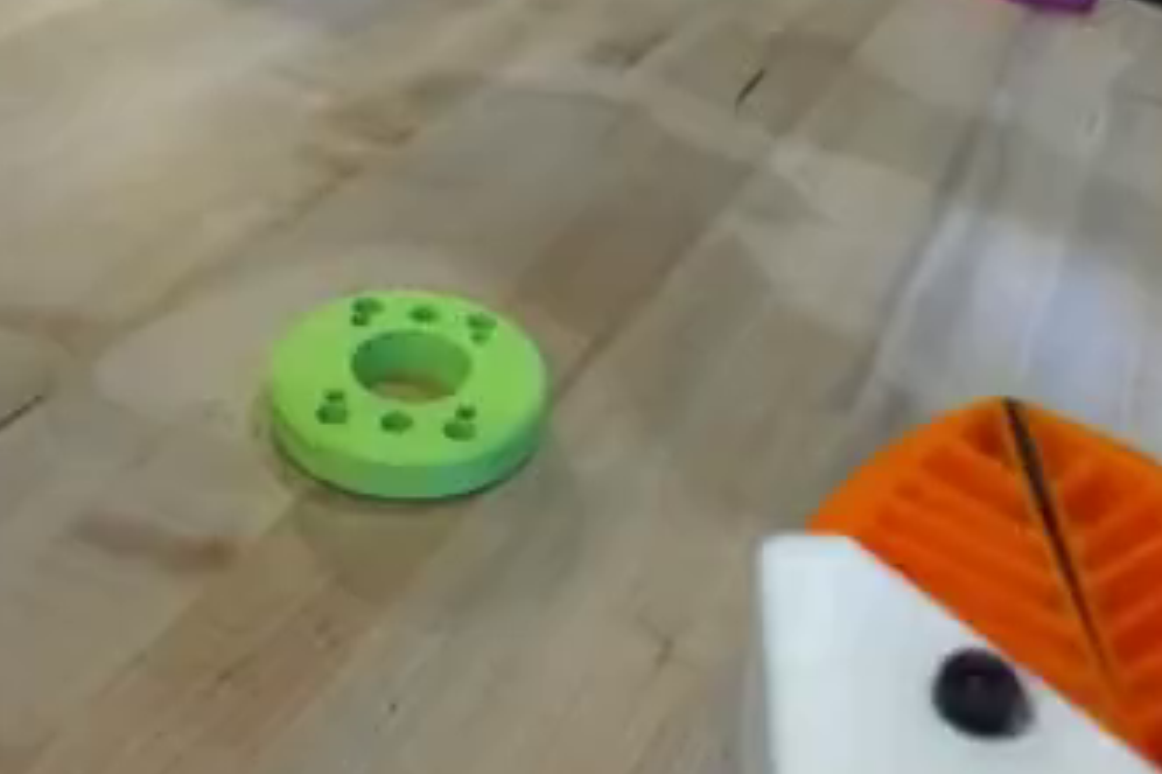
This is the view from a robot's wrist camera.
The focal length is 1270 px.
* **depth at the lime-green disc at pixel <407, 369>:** 42 cm
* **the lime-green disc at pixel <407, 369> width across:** 8 cm
